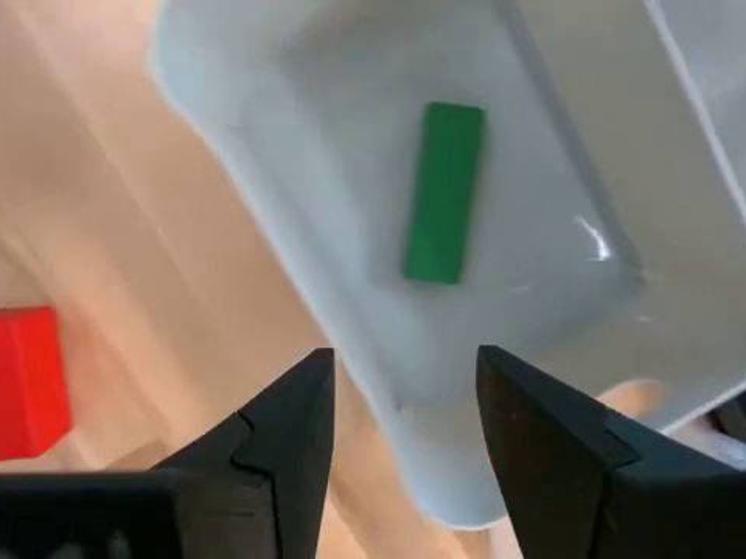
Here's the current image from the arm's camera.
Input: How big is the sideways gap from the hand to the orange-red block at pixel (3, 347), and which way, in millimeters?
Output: 159 millimeters to the left.
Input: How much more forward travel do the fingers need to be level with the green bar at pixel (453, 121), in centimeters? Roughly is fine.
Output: 13 centimeters.
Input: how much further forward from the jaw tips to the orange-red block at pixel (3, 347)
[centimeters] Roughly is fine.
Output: 9 centimeters.
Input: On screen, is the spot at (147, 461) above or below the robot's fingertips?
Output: Below.
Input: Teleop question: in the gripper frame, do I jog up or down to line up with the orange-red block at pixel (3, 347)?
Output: Down.
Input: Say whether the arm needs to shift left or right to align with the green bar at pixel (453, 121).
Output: Right.
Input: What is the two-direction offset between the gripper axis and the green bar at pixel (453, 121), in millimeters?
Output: 26 millimeters to the right, then 44 millimeters up.
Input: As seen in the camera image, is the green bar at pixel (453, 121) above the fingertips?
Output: Yes.
